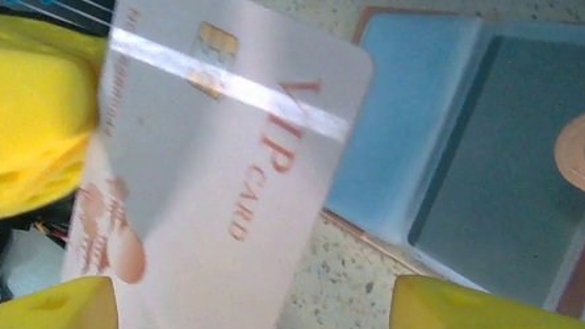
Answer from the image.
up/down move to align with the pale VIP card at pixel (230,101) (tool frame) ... up 1.4 inches
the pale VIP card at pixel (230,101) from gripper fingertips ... 1.4 inches
